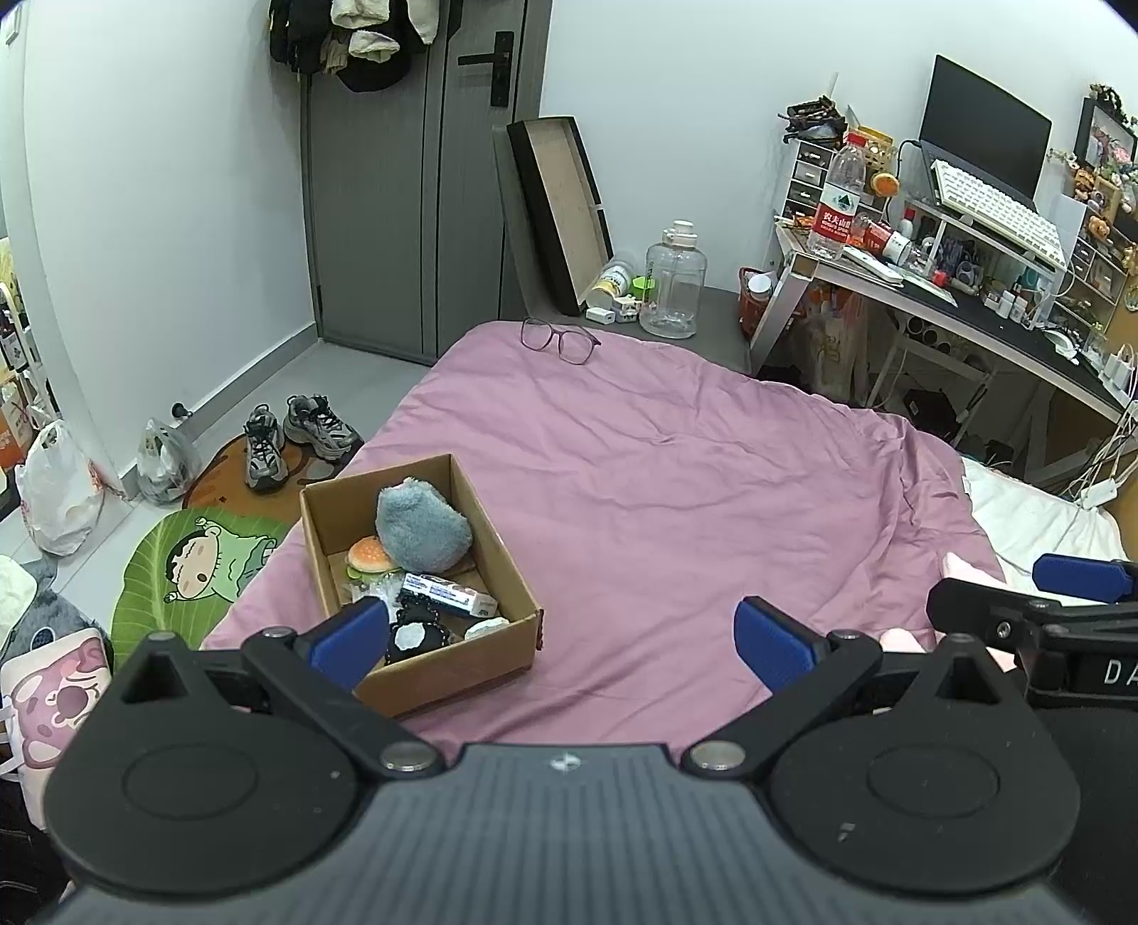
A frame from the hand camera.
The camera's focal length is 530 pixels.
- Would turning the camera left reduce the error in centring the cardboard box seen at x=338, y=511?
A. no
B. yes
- B.
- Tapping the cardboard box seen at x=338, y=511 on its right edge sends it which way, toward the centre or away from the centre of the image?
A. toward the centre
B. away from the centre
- B.
